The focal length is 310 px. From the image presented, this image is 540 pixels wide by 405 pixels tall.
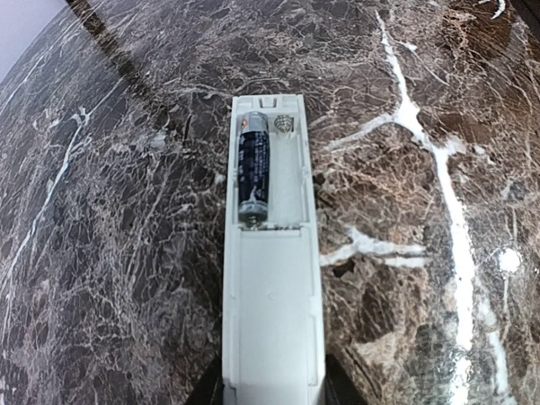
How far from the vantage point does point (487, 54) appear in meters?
0.139

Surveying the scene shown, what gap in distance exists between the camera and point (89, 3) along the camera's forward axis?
1.283ft

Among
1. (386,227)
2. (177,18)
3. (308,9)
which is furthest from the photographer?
(177,18)

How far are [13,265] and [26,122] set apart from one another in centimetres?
16.9

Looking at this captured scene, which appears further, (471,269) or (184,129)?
(184,129)

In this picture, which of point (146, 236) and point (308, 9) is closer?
point (146, 236)

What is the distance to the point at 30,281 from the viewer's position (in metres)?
0.147

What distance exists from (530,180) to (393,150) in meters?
0.067

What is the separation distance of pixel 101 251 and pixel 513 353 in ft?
0.619

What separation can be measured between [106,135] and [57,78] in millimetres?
173

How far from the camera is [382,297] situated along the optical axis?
102 millimetres

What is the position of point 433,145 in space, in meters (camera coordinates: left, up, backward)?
(-0.073, 0.026, -0.123)

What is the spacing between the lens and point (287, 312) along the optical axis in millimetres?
83

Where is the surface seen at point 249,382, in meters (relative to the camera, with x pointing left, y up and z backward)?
(0.006, -0.048, -0.074)

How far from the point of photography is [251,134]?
4.38 inches

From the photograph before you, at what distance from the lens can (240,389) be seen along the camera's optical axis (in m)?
0.073

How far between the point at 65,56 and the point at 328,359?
1.342ft

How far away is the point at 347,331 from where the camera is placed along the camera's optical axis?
100 millimetres

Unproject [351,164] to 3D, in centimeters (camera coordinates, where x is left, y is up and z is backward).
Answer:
(-3.5, 1.6, -12.9)

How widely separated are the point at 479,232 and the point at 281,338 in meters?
0.086

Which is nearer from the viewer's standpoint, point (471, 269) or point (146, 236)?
point (471, 269)

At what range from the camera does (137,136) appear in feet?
0.565

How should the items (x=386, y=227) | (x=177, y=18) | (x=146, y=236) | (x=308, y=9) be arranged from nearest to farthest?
(x=386, y=227), (x=146, y=236), (x=308, y=9), (x=177, y=18)
